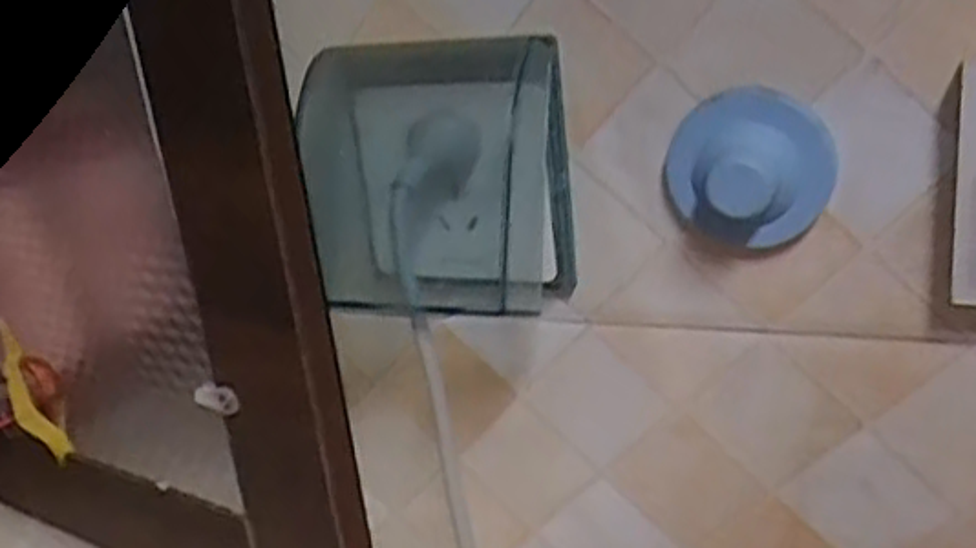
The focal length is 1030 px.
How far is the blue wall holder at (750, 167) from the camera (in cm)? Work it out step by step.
Opposite edges: (663, 169), (837, 169)
True size ≈ 6.5 cm
Apparent size = 837 − 663 = 174 px
Distance from the camera = focal length × true size ÷ apparent size = 1030 × 6.5 ÷ 174 = 38.5 cm
